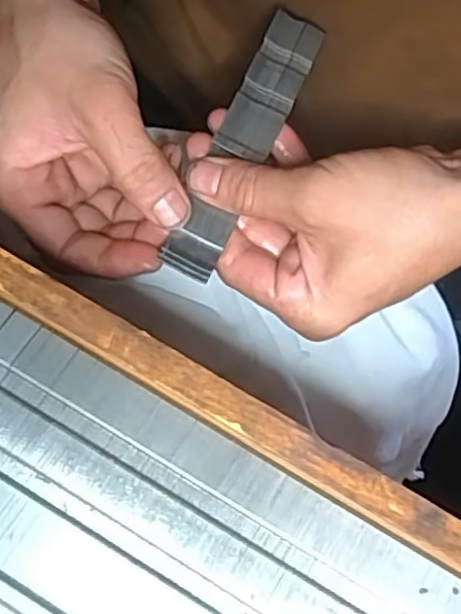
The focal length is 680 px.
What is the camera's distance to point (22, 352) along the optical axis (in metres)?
0.246

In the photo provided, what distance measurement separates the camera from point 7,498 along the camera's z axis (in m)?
0.233

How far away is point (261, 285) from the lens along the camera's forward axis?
0.977ft

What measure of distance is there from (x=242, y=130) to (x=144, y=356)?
5.48 inches

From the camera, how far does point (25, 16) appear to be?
10.94 inches

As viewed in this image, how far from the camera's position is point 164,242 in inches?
12.22

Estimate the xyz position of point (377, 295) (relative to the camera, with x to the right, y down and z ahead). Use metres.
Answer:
(0.062, -0.006, 0.285)

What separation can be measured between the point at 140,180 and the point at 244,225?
0.181 feet

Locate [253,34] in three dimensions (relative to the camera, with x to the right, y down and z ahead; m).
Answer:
(0.013, -0.152, 0.368)

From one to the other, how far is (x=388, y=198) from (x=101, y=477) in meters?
0.149

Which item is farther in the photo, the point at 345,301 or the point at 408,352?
the point at 408,352

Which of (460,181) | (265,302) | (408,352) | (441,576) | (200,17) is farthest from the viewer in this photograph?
(408,352)

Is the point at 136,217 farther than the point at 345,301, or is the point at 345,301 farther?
the point at 136,217

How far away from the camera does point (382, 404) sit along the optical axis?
1.410 feet

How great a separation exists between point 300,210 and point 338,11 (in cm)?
11.1

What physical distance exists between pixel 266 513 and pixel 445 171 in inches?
5.89

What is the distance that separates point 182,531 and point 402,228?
13.9 centimetres

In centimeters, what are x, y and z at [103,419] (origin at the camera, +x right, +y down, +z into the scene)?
(-4.4, 3.8, 24.2)

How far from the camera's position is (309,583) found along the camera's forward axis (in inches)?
9.13

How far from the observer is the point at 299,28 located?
0.325 m

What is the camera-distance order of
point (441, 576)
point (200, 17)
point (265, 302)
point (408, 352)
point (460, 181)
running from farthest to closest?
point (408, 352), point (200, 17), point (265, 302), point (460, 181), point (441, 576)

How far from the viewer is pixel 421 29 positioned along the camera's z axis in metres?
0.289

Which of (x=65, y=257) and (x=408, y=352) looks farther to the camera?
(x=408, y=352)
